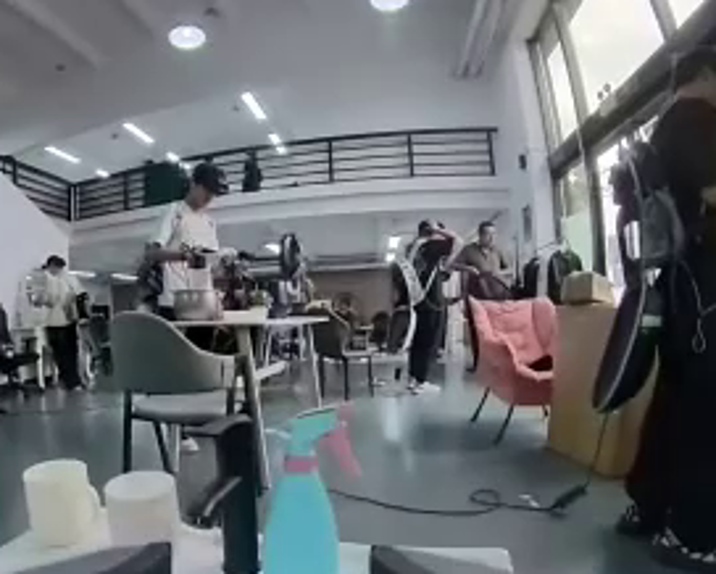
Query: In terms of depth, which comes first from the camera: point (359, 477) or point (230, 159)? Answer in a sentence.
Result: It looks like point (359, 477) is nearer.
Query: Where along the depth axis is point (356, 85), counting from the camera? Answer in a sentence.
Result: The camera is 6.35 m from point (356, 85).
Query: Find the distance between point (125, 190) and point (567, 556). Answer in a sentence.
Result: It comes to 7.76 m.
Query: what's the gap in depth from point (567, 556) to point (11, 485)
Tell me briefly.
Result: Roughly 0.17 m farther from the camera.
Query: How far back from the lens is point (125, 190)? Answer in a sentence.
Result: It's 6.47 m away.
